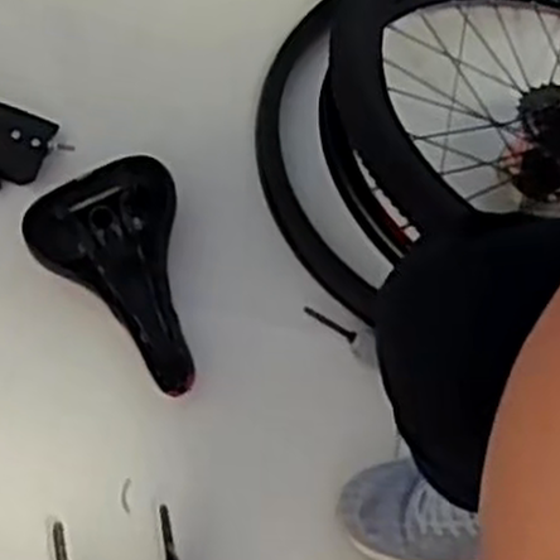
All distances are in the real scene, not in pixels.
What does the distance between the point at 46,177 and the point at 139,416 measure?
274mm

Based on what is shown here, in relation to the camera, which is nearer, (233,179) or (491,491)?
(491,491)

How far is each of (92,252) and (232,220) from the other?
0.488ft

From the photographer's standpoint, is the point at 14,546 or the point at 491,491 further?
the point at 14,546

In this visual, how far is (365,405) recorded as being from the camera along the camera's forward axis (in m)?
0.963

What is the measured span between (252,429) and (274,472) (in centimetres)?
4.3

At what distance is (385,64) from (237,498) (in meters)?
0.441

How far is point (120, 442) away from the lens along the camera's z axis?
95.1 centimetres

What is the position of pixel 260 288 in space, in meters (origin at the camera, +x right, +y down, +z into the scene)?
(-0.020, 0.007, 0.982)

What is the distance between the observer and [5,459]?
957mm

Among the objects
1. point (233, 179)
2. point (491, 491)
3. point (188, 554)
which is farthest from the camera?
point (233, 179)

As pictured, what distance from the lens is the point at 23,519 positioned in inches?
36.89

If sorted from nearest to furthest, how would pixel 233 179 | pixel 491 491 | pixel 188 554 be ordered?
1. pixel 491 491
2. pixel 188 554
3. pixel 233 179

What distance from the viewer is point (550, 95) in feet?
3.091

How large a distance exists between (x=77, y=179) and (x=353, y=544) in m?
0.446

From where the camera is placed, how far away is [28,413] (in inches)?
37.98

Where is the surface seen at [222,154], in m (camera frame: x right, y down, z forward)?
(-0.061, -0.133, 1.030)

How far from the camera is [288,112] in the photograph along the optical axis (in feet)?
3.265

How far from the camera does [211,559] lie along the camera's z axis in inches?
36.41

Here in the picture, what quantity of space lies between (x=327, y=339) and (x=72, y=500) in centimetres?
28.6

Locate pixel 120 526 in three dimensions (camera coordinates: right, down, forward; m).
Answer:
(-0.150, 0.228, 0.935)

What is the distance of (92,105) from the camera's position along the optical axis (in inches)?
41.22
